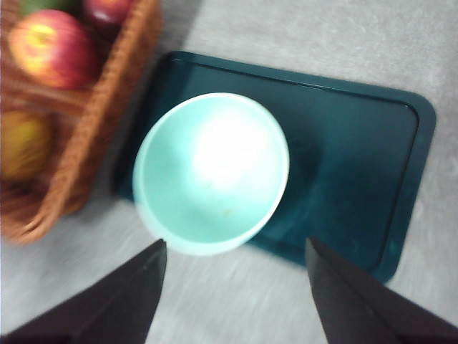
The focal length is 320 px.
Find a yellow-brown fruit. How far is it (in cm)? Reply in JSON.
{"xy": [25, 143], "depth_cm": 30.9}
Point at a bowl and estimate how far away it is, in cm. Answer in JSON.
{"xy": [211, 173], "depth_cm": 30.4}
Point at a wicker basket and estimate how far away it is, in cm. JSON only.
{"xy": [94, 143], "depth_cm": 30.4}
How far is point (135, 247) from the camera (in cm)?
31.0
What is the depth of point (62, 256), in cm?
32.8
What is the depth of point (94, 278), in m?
0.313
